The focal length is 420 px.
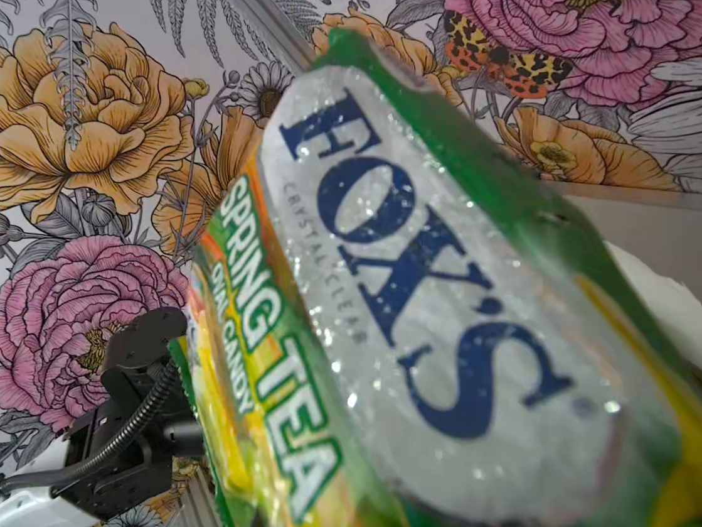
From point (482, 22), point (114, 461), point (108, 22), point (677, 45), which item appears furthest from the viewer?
point (108, 22)

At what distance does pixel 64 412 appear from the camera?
67.2cm

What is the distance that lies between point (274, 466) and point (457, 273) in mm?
38

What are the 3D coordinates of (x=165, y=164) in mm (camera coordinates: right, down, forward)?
(-321, -157, 681)

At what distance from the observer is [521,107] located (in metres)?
0.600

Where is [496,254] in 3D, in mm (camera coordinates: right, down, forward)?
(21, -1, 66)

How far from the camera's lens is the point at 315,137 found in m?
0.092

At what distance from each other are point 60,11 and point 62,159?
0.655 feet

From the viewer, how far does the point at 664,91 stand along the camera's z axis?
47.1 cm

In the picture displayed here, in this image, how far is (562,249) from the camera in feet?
0.219

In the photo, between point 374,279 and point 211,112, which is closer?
point 374,279

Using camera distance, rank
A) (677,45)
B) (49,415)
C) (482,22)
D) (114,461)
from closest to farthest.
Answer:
(114,461), (677,45), (482,22), (49,415)

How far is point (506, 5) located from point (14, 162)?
26.72 inches

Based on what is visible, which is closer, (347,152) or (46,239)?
(347,152)

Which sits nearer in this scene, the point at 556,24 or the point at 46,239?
the point at 556,24

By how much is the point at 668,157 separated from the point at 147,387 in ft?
1.968

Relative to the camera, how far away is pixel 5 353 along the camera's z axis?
0.600 meters

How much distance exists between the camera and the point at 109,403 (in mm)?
331

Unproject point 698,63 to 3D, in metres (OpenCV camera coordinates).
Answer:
(0.305, -0.169, 0.427)

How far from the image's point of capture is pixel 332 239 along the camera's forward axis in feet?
0.244

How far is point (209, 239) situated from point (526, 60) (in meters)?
0.536

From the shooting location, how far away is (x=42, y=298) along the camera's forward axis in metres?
0.615
